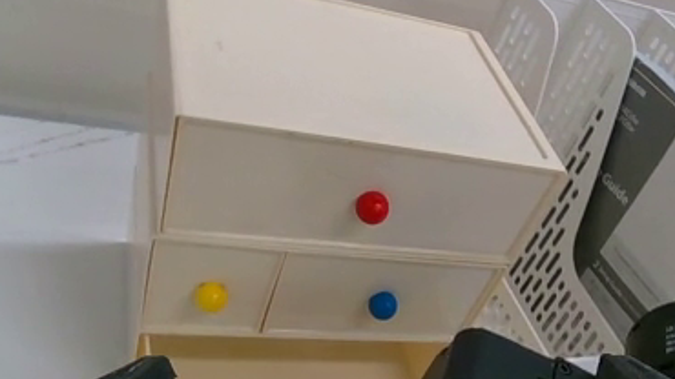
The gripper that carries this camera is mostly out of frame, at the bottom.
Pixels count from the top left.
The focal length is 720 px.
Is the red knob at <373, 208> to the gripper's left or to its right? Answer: left
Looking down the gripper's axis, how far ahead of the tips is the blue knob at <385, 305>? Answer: ~206 mm
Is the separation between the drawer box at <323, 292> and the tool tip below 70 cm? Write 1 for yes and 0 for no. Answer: 1
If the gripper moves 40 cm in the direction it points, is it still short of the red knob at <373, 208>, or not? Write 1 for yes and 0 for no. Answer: 0
